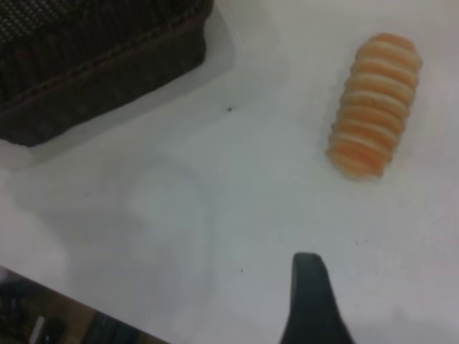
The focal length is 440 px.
Looking at this photo, what's the depth of the basket seen at (128, 46)? I need it in cm. Just the number. 39.3
Estimate the physical length of the bread seen at (378, 97) from the picture. I need it in cm. Just the number. 14.6
What's the grasp width for the bread seen at (378, 97)? I need it in cm. Just the number. 6.2
